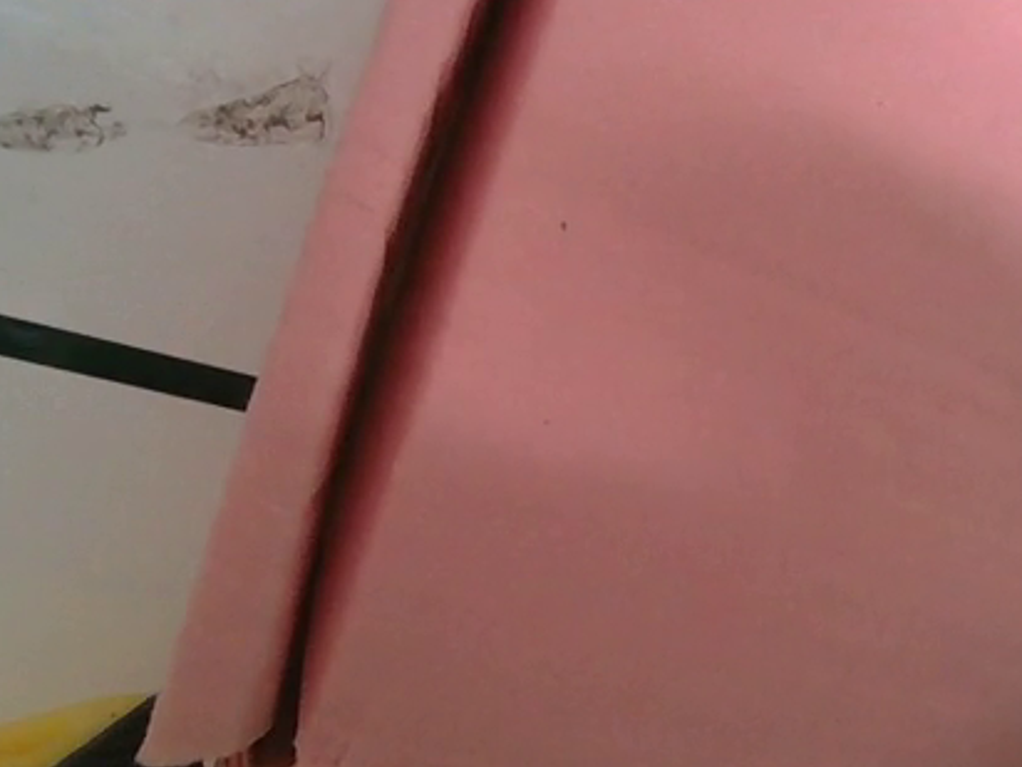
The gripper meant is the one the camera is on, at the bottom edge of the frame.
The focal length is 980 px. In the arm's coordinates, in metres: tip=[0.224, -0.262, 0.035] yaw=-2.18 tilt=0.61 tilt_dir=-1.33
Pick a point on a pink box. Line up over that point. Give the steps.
Pink box: pixel (809, 405)
Going straight down, the gripper lands at: (672, 742)
Error right in the image ≈ 0.007 m
Error up in the image ≈ 0.033 m
Image right, in the arm's axes = (cos(yaw), sin(yaw)) = (cos(-2.18), sin(-2.18)) = (-0.572, -0.820)
Image up, in the arm's axes = (-sin(yaw), cos(yaw)) = (0.820, -0.572)
Move = error right · image right + error up · image up = 0.007 · (-0.572, -0.820) + 0.033 · (0.820, -0.572) = (0.023, -0.025) m
Goal = tip + move = (0.224, -0.262) + (0.023, -0.025) = (0.247, -0.287) m
Distance to move = √(0.023² + (-0.025)²) = 0.034 m
Already lined up (within 0.02 m)? 0.034 ≥ 0.02, so no
